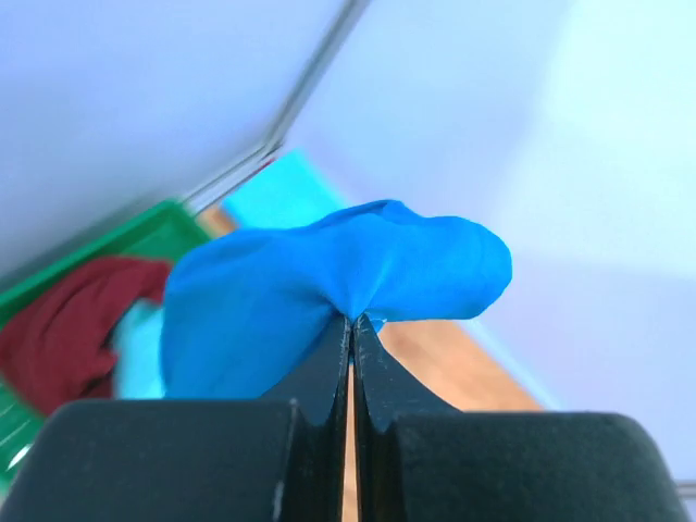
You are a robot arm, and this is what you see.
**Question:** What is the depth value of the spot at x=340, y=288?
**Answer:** 13.7 cm.

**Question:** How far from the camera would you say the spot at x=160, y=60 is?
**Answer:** 40.3 cm.

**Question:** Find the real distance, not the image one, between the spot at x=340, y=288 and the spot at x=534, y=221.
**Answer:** 70.2 cm.

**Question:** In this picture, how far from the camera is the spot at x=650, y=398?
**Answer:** 86.7 cm.

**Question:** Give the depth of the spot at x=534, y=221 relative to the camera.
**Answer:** 75.4 cm.

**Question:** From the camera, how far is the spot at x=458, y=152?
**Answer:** 74.6 cm.

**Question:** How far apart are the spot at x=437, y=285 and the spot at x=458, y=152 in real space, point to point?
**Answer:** 64.5 cm.

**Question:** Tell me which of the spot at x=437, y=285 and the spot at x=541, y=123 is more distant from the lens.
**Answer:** The spot at x=541, y=123.

